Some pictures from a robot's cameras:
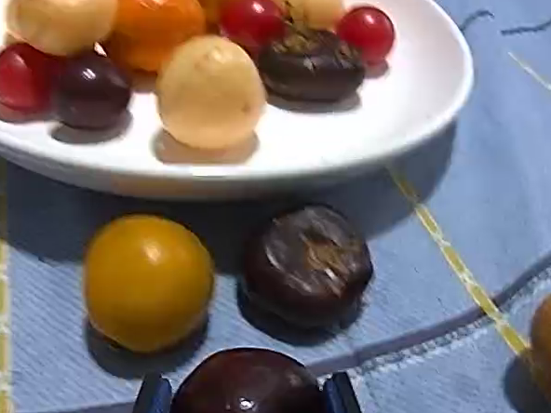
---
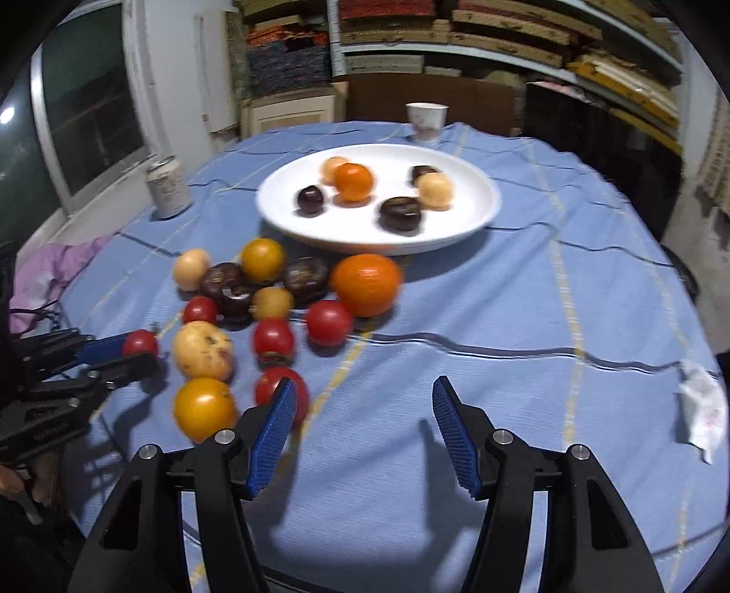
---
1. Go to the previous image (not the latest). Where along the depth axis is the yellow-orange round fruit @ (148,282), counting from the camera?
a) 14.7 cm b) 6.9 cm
a
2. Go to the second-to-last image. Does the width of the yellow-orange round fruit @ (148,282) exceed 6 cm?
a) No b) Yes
a
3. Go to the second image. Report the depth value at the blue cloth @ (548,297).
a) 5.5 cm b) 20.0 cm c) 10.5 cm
b
